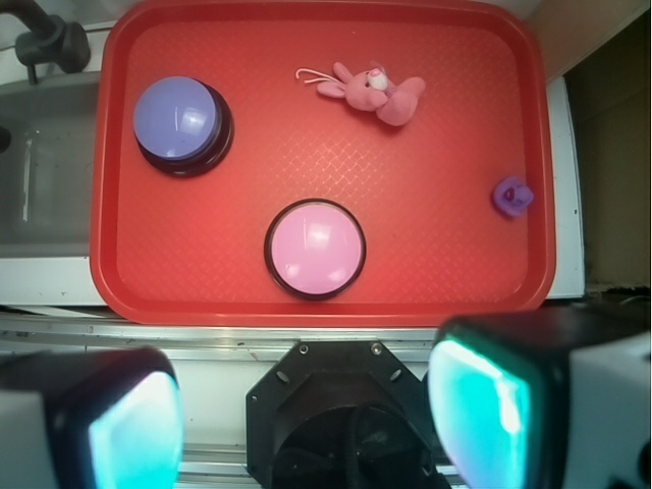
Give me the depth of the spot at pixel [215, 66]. about 0.306 m
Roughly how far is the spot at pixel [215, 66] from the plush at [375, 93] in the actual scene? about 0.152 m
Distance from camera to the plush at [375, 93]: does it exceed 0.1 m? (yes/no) yes
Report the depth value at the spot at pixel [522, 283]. about 0.302 m
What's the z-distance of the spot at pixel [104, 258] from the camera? about 0.288 m
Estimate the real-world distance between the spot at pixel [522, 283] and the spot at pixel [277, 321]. about 0.226 m
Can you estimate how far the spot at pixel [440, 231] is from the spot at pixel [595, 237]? about 0.161 m
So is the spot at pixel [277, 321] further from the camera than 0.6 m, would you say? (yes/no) no
